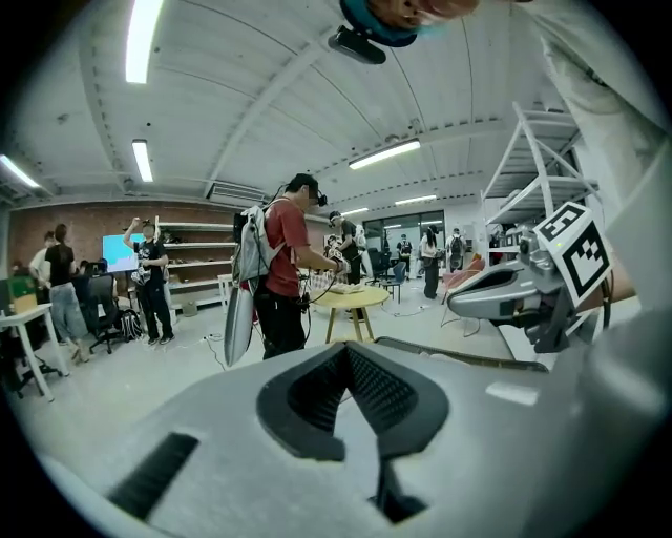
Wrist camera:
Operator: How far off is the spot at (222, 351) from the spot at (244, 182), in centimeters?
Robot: About 354.8 centimeters.
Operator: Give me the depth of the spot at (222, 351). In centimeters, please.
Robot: About 146.3 centimeters.
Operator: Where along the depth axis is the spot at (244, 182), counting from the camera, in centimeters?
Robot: About 316.5 centimeters.
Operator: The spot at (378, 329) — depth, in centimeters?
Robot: About 205.0 centimeters.
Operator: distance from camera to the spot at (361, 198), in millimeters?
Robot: About 4854 millimeters.
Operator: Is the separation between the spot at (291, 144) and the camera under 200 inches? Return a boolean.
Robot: True
